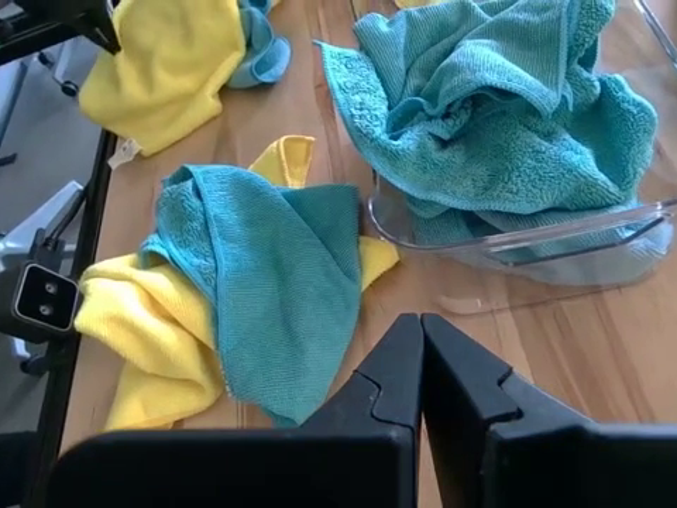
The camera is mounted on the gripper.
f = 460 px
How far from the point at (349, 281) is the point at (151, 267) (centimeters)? 13.1 centimeters
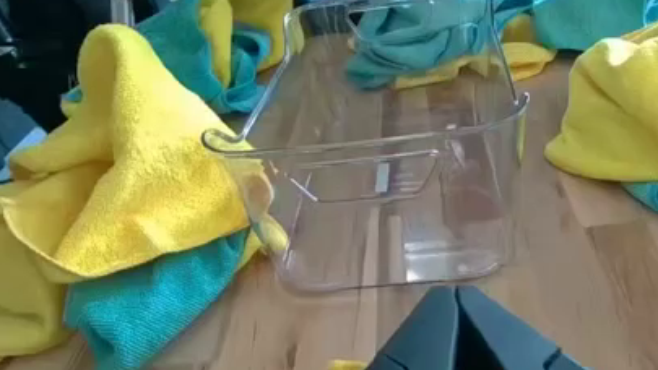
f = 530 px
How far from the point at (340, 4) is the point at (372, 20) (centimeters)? 3.8 centimeters
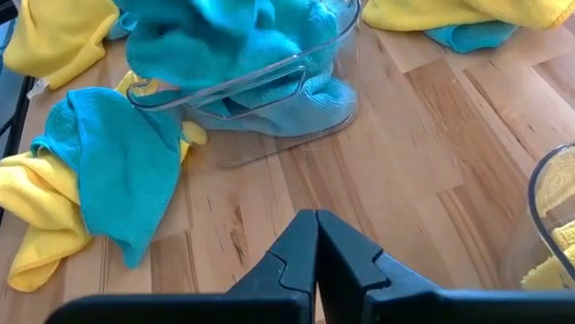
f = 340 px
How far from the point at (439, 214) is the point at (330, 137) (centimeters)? 10.9 centimeters
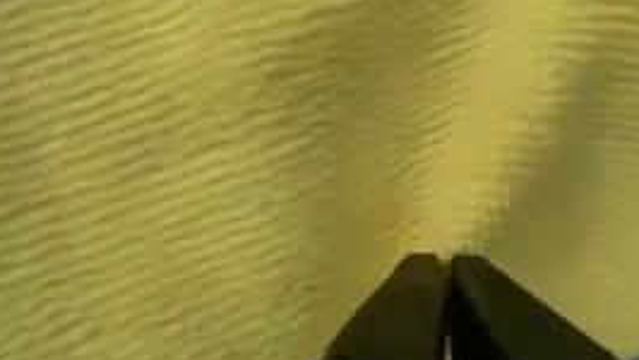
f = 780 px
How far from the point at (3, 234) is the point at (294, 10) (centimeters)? 4.9 centimeters
